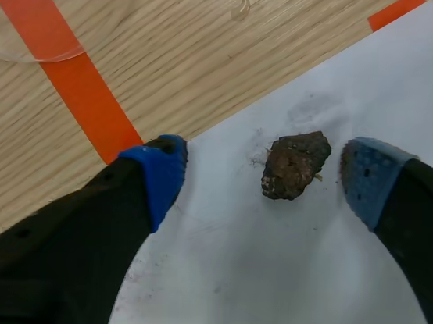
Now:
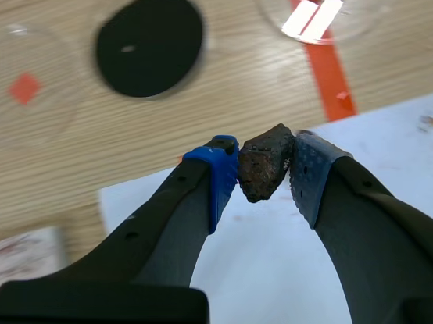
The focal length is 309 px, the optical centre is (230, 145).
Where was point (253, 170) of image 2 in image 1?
moved
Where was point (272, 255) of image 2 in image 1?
out of view
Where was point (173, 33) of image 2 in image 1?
out of view
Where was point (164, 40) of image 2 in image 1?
out of view
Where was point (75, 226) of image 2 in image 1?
out of view
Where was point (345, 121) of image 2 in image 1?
hidden
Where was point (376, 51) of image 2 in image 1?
[150, 45]
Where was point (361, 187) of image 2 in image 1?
on the gripper
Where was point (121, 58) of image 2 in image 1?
out of view
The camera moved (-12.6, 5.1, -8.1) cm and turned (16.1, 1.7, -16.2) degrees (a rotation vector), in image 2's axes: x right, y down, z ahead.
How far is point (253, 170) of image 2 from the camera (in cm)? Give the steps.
Same point in image 1: it moved, so can't triangulate
Estimated depth ~ 13.5 cm
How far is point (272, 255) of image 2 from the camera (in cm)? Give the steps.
Same point in image 1: out of view, so can't triangulate
Estimated depth ~ 19.7 cm
